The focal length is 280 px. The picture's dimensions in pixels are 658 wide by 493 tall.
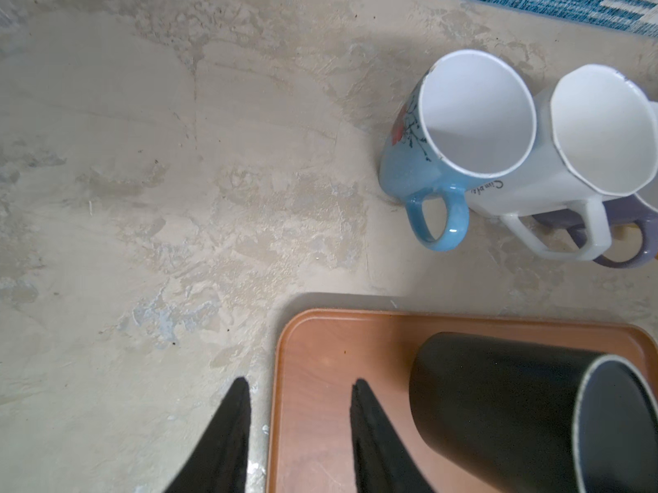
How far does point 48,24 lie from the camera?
0.745 ft

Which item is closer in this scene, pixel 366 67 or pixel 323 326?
pixel 323 326

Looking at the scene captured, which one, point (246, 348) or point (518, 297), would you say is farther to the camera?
point (518, 297)

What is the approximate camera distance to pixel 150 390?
21.4cm

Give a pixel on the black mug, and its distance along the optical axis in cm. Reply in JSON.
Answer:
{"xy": [507, 406], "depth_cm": 15.6}

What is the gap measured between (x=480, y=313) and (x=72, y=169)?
390 millimetres

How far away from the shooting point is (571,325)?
29.3 centimetres

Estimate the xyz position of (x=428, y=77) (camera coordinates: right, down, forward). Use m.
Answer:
(0.062, -0.101, 0.177)

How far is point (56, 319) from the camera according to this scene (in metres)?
0.205

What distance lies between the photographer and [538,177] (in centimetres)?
19.6

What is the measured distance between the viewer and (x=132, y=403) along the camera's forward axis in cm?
21.0

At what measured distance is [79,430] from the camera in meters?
0.201

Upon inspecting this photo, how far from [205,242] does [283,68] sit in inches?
6.99

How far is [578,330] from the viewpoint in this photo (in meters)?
0.297

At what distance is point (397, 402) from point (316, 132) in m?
0.244

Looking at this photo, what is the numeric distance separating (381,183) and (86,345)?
280 millimetres

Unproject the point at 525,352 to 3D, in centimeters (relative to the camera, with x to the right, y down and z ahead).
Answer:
(11.3, 5.7, 17.1)

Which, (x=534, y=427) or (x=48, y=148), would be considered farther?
(x=48, y=148)
